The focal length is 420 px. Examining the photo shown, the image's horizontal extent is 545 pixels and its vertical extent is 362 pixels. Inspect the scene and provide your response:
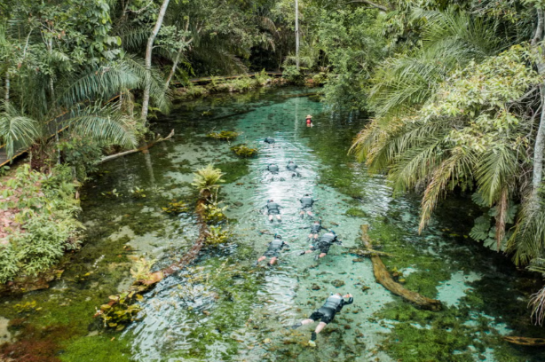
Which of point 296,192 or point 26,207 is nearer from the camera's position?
point 26,207

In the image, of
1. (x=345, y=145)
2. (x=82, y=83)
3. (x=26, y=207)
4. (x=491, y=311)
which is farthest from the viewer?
(x=345, y=145)

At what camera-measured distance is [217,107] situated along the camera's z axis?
21035 millimetres

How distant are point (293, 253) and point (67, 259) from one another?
12.2ft

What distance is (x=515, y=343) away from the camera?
17.0 ft

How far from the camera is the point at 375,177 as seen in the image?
1098cm

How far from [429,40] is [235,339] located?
6.18 metres

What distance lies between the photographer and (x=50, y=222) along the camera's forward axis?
23.5 feet

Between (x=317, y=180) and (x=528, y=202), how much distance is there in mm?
5229

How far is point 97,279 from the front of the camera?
20.6ft

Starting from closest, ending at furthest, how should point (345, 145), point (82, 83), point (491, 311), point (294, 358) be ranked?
point (294, 358)
point (491, 311)
point (82, 83)
point (345, 145)

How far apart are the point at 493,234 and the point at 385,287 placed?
239 cm

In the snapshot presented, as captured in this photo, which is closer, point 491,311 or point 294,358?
point 294,358

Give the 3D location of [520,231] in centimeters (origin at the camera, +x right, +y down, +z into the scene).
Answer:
(351, 70, 617)

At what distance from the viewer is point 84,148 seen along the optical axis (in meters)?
9.58

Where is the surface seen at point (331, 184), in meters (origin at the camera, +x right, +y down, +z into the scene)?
(1.43, 0.09, 10.39)

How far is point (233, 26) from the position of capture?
18956 mm

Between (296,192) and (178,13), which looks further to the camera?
(178,13)

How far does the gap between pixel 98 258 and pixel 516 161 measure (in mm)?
6567

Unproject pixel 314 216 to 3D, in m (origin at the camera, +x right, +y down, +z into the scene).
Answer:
(0.84, 0.70, 8.54)

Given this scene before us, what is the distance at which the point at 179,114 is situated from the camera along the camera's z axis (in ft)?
63.0

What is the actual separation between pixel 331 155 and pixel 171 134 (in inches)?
235

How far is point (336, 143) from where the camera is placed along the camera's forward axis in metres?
14.3
